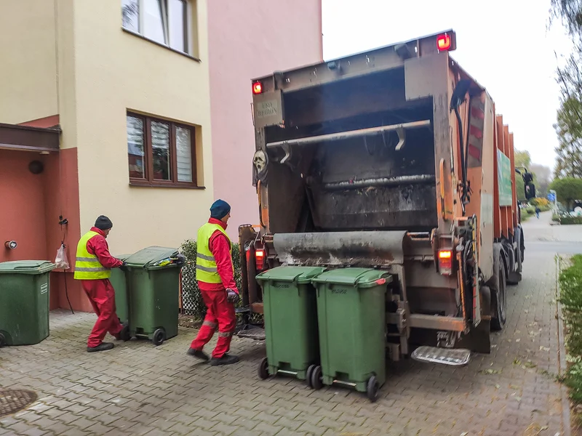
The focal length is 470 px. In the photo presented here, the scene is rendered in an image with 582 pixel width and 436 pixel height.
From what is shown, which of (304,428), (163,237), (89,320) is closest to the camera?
(304,428)

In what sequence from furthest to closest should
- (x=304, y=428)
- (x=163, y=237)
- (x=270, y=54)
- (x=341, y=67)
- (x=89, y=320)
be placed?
(x=270, y=54), (x=163, y=237), (x=89, y=320), (x=341, y=67), (x=304, y=428)

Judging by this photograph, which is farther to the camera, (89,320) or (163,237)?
(163,237)

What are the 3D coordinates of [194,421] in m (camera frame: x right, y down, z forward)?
(-0.70, 1.47, 3.42)

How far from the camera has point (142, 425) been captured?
3.40 metres

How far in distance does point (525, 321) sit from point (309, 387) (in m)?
3.59

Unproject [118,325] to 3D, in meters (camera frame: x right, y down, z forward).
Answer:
(-1.97, 1.23, 5.43)

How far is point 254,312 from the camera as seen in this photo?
4895 millimetres

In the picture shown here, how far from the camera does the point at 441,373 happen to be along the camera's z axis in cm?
427

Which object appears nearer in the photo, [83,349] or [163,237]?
[83,349]

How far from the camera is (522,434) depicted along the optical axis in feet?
10.1

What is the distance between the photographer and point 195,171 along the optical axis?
29.7 ft

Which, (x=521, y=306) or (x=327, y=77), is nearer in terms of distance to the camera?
(x=327, y=77)

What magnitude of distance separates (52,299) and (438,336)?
5694 mm

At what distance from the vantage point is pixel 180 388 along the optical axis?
13.4ft

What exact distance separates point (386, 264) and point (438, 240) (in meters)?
0.47

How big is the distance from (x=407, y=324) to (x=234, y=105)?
296 inches

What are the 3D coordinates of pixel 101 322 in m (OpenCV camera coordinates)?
(-2.06, 1.13, 5.15)

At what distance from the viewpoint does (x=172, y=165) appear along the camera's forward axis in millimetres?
8500

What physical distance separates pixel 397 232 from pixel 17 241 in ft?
18.2

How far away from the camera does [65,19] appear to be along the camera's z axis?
6.84 m

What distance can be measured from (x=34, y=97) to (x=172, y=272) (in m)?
4.01

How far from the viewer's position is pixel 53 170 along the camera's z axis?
6949mm
